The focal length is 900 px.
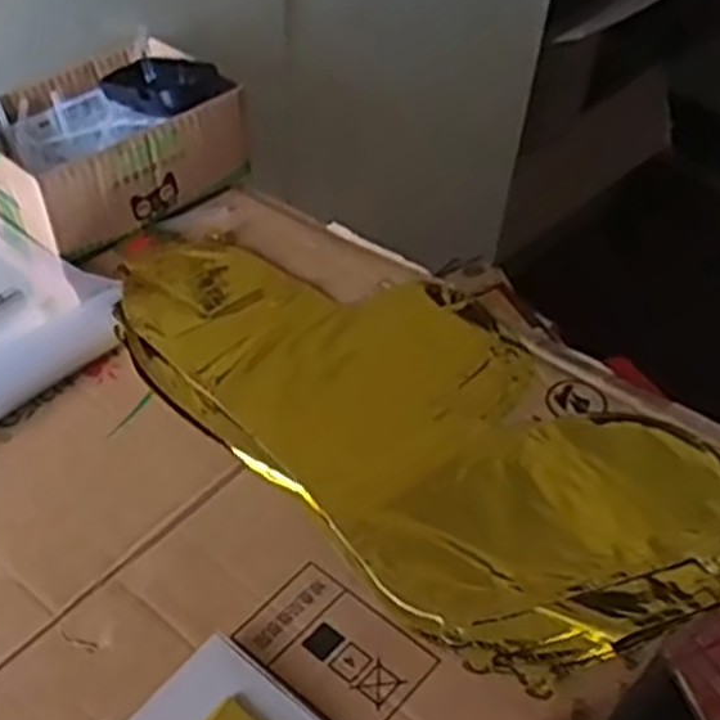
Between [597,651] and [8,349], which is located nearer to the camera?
[597,651]

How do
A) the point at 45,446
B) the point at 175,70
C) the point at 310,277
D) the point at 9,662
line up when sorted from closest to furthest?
1. the point at 9,662
2. the point at 45,446
3. the point at 310,277
4. the point at 175,70

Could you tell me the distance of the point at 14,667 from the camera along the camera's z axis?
433 millimetres

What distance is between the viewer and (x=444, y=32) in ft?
4.537

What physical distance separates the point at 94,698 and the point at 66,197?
1.210 feet

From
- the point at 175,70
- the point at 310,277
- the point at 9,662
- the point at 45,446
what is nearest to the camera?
the point at 9,662

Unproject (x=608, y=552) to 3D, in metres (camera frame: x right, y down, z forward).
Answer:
(0.140, 0.110, 0.517)

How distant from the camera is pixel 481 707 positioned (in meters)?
0.441

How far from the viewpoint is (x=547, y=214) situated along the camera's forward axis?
2.058 m

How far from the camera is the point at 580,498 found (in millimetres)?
549

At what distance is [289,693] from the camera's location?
0.434m

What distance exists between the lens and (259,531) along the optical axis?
50.8 cm

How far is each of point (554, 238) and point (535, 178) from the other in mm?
147

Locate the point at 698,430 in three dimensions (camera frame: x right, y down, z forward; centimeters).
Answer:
(21.0, 4.7, 59.1)

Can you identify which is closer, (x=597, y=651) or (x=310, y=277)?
(x=597, y=651)

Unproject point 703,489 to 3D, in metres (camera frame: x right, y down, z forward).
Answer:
(0.204, 0.080, 0.557)

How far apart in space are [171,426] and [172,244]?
18.0 centimetres

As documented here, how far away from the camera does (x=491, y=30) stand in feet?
4.454

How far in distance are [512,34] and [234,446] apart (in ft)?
3.204

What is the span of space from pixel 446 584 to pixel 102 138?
0.444m

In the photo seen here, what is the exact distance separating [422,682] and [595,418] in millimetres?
225

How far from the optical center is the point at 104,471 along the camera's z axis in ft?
1.759
